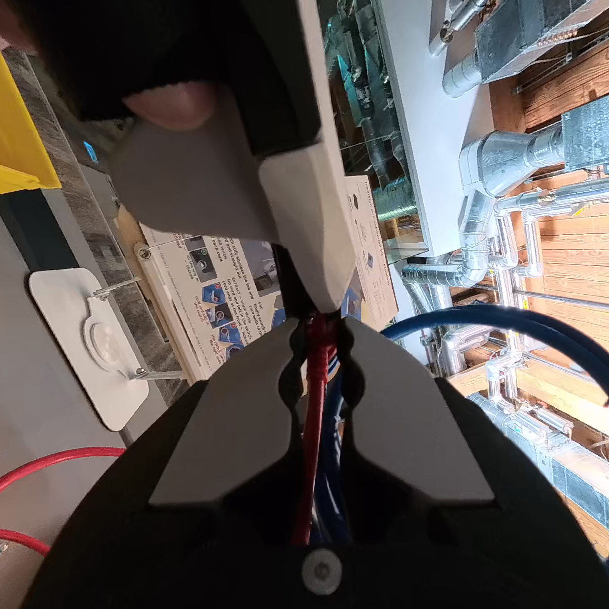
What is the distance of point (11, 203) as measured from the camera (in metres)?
0.453

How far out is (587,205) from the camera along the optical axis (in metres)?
2.072

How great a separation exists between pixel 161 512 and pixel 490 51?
292.4 centimetres

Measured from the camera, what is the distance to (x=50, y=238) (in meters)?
0.502

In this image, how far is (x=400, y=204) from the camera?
424.9cm

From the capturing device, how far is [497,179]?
2510 millimetres

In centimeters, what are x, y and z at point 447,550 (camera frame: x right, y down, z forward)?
(2.3, 3.9, 4.8)

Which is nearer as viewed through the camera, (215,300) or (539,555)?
(539,555)

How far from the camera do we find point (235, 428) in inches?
3.05

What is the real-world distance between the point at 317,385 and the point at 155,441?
0.058m

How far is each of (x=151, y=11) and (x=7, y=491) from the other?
1.254 feet

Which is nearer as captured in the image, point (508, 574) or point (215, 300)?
point (508, 574)

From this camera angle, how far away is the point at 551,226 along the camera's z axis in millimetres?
2890

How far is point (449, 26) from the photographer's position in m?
2.424

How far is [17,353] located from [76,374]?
8.0 centimetres

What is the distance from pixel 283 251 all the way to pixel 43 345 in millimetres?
417

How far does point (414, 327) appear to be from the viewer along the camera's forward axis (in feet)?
0.466

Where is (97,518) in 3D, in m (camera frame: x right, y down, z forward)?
(-0.037, 0.039, 0.060)

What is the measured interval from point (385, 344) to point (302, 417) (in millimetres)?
150

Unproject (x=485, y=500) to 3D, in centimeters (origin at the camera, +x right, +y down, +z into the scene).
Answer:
(3.4, 3.7, 5.8)
